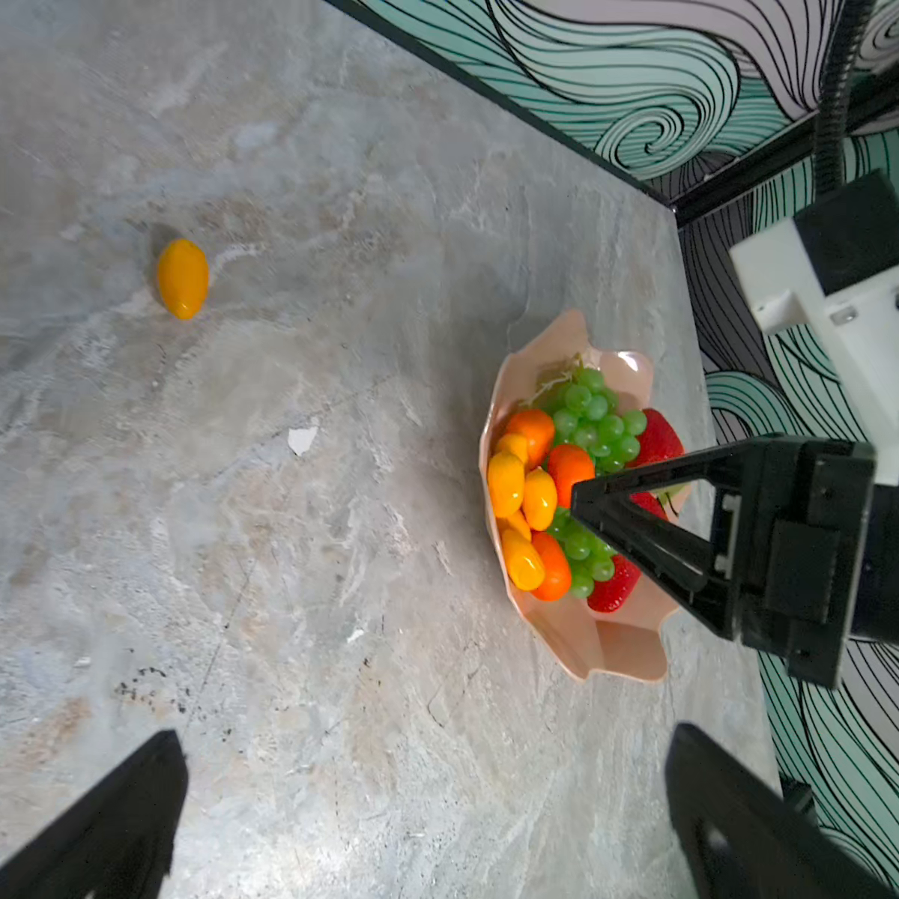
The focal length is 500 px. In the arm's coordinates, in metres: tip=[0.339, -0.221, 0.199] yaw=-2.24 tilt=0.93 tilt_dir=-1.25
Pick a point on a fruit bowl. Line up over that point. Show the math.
Fruit bowl: at (596, 641)
Going straight down, the gripper lands at: (193, 663)
Gap right in the image ≈ 0.254 m
Gap up in the image ≈ 0.003 m
Image right, in the arm's axes = (cos(yaw), sin(yaw)) = (cos(-2.24), sin(-2.24)) = (-0.620, -0.784)
Image up, in the arm's axes = (-sin(yaw), cos(yaw)) = (0.784, -0.620)
Move = gap right * image right + gap up * image up = 0.254 * (-0.620, -0.784) + 0.003 * (0.784, -0.620) = (-0.155, -0.201) m
Goal = tip + move = (0.339, -0.221) + (-0.155, -0.201) = (0.184, -0.422) m
Distance to move = sqrt((-0.155)^2 + (-0.201)^2) = 0.254 m
Already lined up (within 0.02 m)? 0.254 >= 0.02, so no
